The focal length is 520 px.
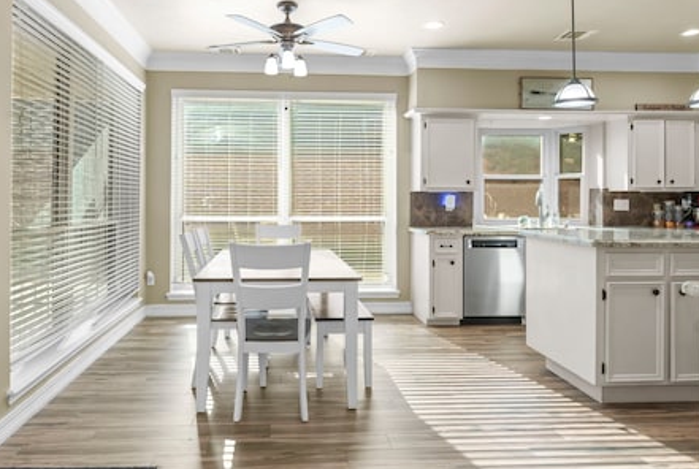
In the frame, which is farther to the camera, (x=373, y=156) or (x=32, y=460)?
(x=373, y=156)

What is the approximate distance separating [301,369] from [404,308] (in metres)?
2.92

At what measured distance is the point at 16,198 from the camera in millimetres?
2635

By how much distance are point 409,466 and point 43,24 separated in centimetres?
308

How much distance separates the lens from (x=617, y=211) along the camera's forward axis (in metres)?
5.69

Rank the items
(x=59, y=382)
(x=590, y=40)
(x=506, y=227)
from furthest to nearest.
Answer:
1. (x=506, y=227)
2. (x=590, y=40)
3. (x=59, y=382)

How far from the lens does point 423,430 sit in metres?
2.84

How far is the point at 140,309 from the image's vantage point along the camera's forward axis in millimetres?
5044

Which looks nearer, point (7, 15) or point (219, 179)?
point (7, 15)

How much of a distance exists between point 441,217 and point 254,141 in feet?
6.93

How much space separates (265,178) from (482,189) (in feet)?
7.84

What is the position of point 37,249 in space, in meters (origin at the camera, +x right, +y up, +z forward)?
(-1.80, -0.09, 2.88)

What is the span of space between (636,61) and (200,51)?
438 cm

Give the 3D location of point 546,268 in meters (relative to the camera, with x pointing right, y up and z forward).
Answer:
(1.36, -0.23, 3.76)

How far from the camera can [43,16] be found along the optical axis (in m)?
2.77

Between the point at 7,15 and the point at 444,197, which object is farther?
the point at 444,197

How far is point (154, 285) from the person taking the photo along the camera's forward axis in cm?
524

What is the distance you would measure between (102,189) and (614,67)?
4.97 metres

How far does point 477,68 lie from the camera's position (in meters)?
5.16

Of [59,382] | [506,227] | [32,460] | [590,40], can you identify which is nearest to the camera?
[32,460]

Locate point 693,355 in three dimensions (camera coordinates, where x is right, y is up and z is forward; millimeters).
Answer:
(2014, -701, 3286)

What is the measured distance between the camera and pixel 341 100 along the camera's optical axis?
5.37 m

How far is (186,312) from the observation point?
17.3 feet
